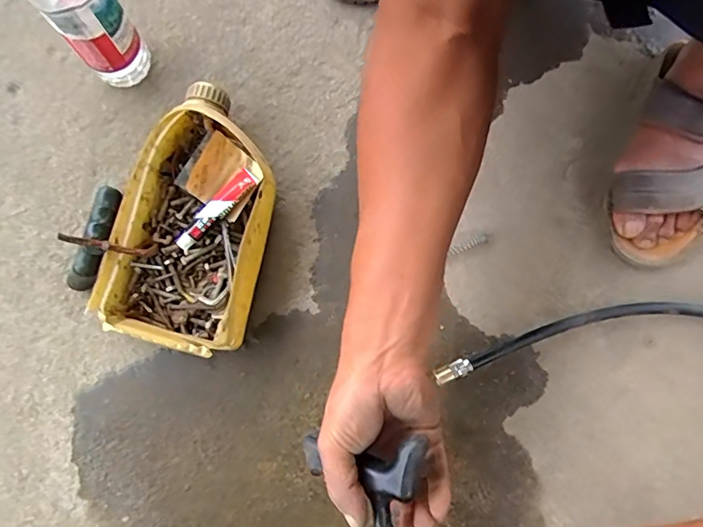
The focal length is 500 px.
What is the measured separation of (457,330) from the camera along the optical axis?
0.494 meters

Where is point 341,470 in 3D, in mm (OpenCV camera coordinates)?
(-7, 146, 351)

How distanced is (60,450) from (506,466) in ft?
1.366

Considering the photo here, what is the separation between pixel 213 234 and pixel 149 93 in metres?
0.168

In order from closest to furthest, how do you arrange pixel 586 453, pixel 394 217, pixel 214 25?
pixel 394 217 < pixel 586 453 < pixel 214 25

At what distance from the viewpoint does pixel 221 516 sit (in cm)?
45.3

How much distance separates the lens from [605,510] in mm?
459

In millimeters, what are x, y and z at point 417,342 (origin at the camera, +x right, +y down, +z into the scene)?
(47, 57, 359)

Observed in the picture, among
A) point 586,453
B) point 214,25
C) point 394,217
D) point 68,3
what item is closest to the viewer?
point 394,217

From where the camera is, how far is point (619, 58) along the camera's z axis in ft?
1.812

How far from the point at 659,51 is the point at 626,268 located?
0.826 ft

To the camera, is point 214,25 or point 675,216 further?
point 214,25

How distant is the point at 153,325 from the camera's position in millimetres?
456

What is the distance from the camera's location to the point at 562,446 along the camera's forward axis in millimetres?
472

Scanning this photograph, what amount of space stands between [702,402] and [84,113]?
67.4 centimetres

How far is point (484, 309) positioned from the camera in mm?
499

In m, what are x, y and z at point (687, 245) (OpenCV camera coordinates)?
(0.337, -0.018, 0.499)

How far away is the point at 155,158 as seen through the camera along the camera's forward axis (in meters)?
0.489

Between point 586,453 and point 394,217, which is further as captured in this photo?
point 586,453

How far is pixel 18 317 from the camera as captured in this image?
481 millimetres

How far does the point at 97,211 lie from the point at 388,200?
29.2cm

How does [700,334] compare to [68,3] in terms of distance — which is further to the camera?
[700,334]

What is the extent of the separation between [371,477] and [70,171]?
415 mm
